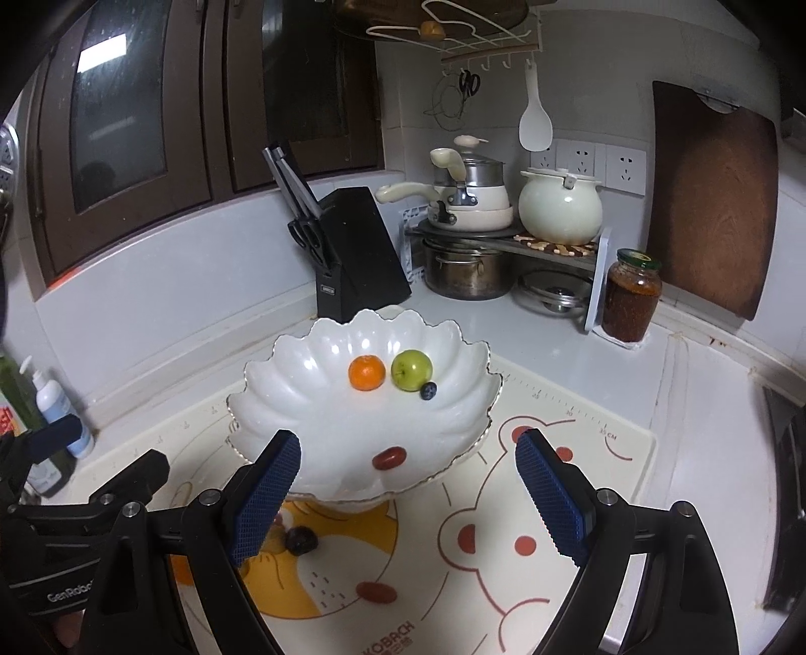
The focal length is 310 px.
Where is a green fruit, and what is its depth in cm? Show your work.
Position in the image: (412, 369)
Edges: (411, 349), (411, 391)
Size in pixels = 391 - 349 = 42 px
Actual size ≈ 4.9 cm
Distance = focal length * actual size / size in pixels = 310 * 4.9 / 42 = 36.2 cm
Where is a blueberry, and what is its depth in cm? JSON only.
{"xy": [300, 540], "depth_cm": 20.8}
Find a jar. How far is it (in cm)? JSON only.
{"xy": [633, 289], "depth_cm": 38.5}
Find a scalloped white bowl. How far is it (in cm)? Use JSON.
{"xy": [300, 390], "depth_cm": 37.7}
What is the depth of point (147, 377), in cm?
38.3
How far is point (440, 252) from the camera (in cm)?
56.7
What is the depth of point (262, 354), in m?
0.484
